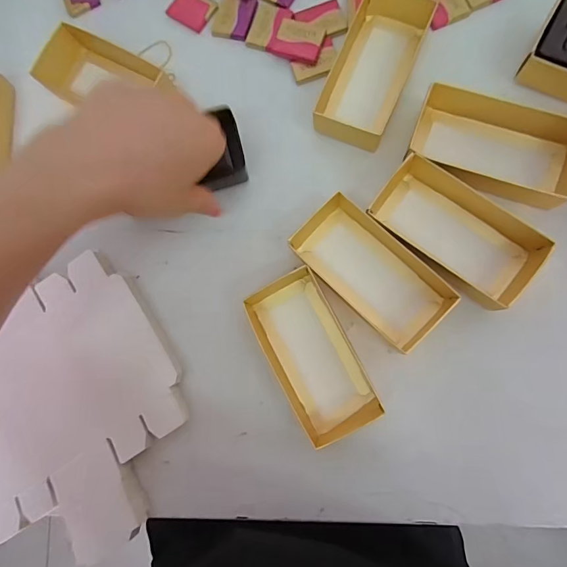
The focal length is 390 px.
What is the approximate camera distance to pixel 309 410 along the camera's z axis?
29.2cm

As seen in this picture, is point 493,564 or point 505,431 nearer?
point 505,431

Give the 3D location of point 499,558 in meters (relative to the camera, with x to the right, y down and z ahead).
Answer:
(0.457, 0.580, 0.823)

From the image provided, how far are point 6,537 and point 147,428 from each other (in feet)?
0.446

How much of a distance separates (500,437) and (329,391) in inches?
4.93

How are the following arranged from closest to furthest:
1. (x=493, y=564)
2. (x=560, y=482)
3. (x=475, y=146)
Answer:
(x=560, y=482) → (x=475, y=146) → (x=493, y=564)

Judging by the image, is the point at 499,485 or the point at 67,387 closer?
the point at 499,485

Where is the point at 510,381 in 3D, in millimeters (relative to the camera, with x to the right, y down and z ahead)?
(166, 72, 284)

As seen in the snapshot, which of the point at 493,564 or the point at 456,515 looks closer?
the point at 456,515

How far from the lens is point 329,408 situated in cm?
29.1

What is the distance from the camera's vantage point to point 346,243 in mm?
309

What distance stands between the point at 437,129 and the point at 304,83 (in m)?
0.116

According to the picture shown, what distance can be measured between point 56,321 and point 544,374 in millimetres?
374

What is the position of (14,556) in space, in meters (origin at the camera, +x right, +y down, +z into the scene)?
(-0.207, 0.210, 0.300)

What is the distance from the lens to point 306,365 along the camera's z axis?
0.300 m

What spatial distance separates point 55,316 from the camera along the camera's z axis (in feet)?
1.026

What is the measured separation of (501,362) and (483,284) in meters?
0.059

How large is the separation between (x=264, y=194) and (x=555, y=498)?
0.309 meters

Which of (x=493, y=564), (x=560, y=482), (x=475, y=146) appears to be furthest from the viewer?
(x=493, y=564)

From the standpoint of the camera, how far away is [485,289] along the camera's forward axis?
29.2 cm

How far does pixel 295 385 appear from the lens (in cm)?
29.7

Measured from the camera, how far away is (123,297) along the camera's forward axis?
305 millimetres

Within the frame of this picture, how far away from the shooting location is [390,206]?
30.7 centimetres
